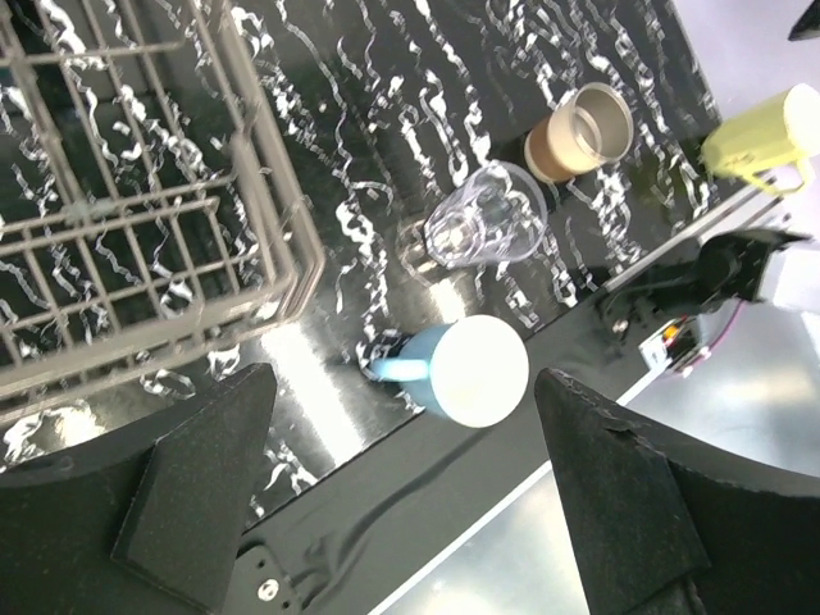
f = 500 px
To tow the blue mug near (465, 368) farther from the metal cup, which way should the robot drag it, left or right?
=> left
Pulled directly away from the camera, would the blue mug near (465, 368) lead the way ahead of the yellow mug near (775, 133)?
=> no
Trimming the picture strip by strip from its top, does the yellow mug near (775, 133) survive longer than the blue mug near (465, 368)?
=> no
To move the view from the metal cup over to the yellow mug near (775, 133), should the frame pan right or left?
=> right
If this were one lens of a stereo pair, which would show the smaller disparity between left and right images: the yellow mug near (775, 133) or the blue mug near (465, 368)?
=> the yellow mug
To switch this shot from landscape to portrait, suppose you rotate it a quarter turn to the right, clockwise. Would the yellow mug near (775, 133) then sit below or above the blue mug near (465, 368)?
=> below
